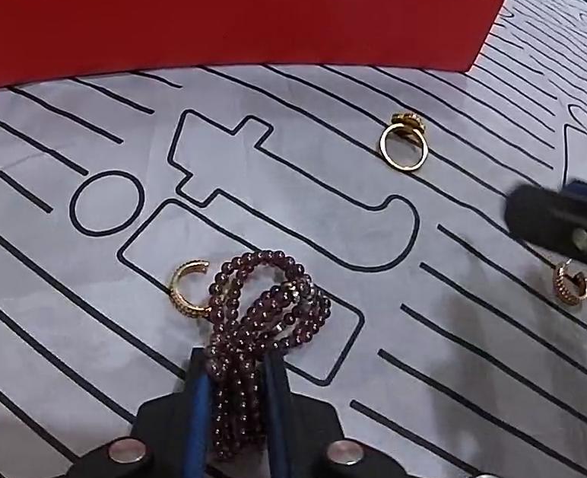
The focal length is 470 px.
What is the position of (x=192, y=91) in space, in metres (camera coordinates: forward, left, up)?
(0.182, 0.040, 0.061)

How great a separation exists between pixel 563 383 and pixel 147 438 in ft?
0.468

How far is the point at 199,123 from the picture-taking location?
0.567 feet

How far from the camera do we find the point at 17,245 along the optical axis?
13.1cm

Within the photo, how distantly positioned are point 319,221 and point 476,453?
0.093m

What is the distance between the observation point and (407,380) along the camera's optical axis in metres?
0.135

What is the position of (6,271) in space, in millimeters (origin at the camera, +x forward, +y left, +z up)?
(126, 89, -10)

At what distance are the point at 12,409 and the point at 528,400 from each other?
161 millimetres

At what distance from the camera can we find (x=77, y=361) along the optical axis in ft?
0.387

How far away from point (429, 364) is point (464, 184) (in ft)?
0.265

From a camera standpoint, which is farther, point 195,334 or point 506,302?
point 506,302

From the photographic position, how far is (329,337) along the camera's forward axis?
0.138m

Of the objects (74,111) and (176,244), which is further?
(74,111)

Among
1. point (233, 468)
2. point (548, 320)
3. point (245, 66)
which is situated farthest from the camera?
point (245, 66)

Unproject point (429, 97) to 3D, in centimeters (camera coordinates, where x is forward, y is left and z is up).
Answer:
(21.0, -6.6, 6.7)

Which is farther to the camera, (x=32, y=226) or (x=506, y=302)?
(x=506, y=302)

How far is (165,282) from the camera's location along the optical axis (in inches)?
5.38

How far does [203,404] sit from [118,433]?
3.4 centimetres

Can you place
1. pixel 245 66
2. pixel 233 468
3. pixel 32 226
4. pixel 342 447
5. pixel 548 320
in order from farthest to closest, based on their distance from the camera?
pixel 245 66 → pixel 548 320 → pixel 32 226 → pixel 233 468 → pixel 342 447

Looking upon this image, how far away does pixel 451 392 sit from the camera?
0.447ft

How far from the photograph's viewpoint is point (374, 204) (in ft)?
0.553

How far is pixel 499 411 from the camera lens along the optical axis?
13.5 centimetres

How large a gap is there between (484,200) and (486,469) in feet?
0.346
